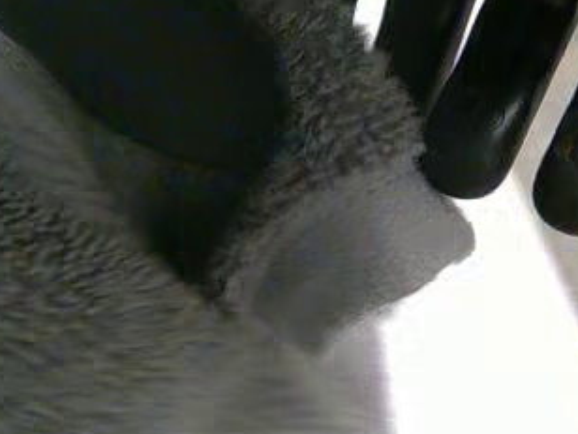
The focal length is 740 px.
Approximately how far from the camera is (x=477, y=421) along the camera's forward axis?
36.5 centimetres

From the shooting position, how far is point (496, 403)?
0.402 metres

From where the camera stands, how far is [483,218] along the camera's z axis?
1.953 ft

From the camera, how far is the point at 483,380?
404mm
